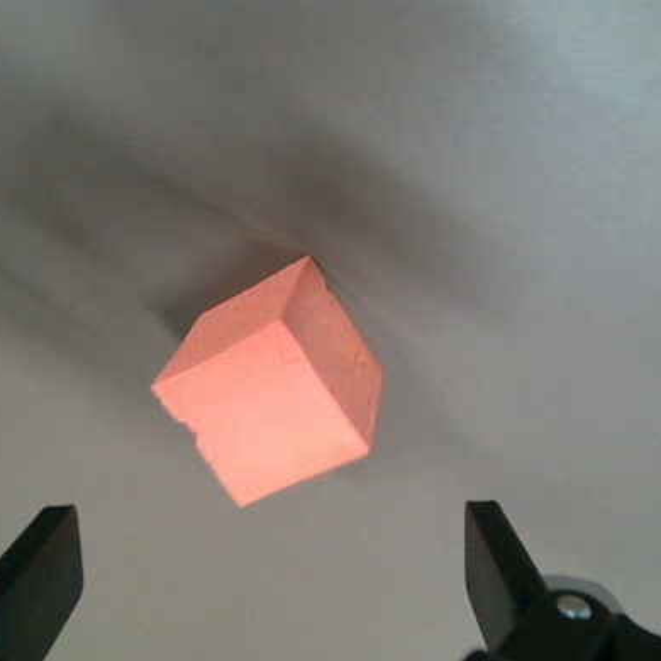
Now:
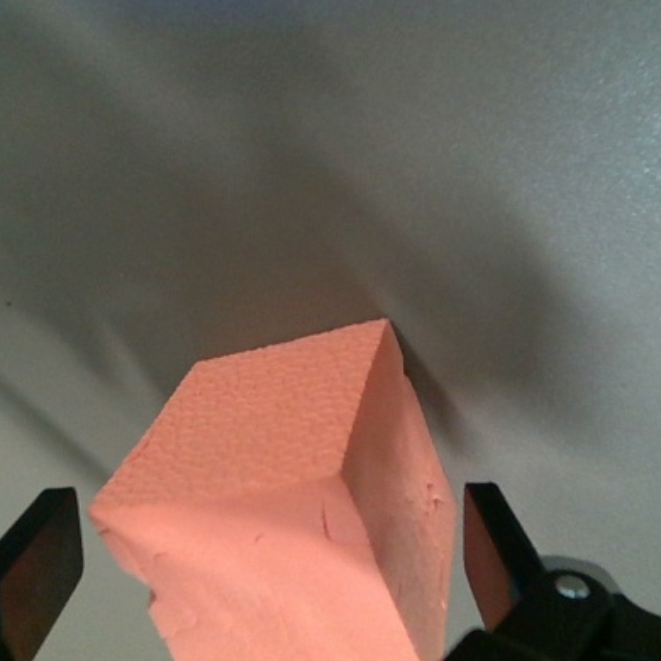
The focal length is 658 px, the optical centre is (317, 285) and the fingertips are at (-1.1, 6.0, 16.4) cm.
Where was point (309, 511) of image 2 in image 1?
[271, 346]
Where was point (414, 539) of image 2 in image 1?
[344, 373]
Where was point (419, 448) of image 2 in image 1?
[345, 331]
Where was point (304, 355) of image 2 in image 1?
[262, 287]
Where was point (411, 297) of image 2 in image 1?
[323, 241]
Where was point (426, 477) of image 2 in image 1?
[352, 347]
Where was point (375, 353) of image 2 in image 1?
[301, 271]
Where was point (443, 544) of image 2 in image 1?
[374, 386]
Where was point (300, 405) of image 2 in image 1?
[261, 306]
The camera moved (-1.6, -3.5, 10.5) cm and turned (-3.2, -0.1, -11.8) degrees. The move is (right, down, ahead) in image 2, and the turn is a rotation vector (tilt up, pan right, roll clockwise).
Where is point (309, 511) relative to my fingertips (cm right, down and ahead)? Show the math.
In image 1: (271, 346)
Lens distortion: small
Without the rotation = (271, 346) rotated by (3.2, 0.1, 11.8) degrees = (265, 299)
Shift in y = 299 - 511 = -212 px
Pixels from centre = 299 - 285 = 14 px
Depth = (focal length * move down - pixels from centre * move ahead) / shift = (658 * (-3.5) - 14 * 10.5) / (-212) = (-2303 - 147) / (-212) = -2450 / (-212) = 11.6 cm
Right of the camera = (x - centre x) * depth / focal length = (309 - 317) * 11.6 / 658 = -0.1 cm
Down from the camera = (y - centre y) * depth / focal length = (511 - 285) * 11.6 / 658 = 4.0 cm
Offset = (right, down, depth) - fingertips = (-0.1, 4.0, 11.6) - (-1.1, 6.0, 16.4) = (1.0, -2.0, -4.8) cm
Is that point where the fingertips would close? no
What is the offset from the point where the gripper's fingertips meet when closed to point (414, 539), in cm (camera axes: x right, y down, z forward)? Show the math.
In image 1: (344, 373)
Lens distortion: small
Without the rotation = (344, 373) rotated by (3.2, 0.1, 11.8) degrees = (330, 340)
Shift in y = 340 - 539 = -199 px
Pixels from centre = 340 - 285 = 55 px
Depth = (focal length * move down - pixels from centre * move ahead) / shift = (658 * (-3.5) - 55 * 10.5) / (-199) = (-2303 - 577.5) / (-199) = -2880.5 / (-199) = 14.5 cm
Right of the camera = (x - centre x) * depth / focal length = (414 - 317) * 14.5 / 658 = 2.1 cm
Down from the camera = (y - centre y) * depth / focal length = (539 - 285) * 14.5 / 658 = 5.6 cm
Offset = (right, down, depth) - fingertips = (2.1, 5.6, 14.5) - (-1.1, 6.0, 16.4) = (3.2, -0.4, -1.9) cm
Is that point where the fingertips would close? maybe
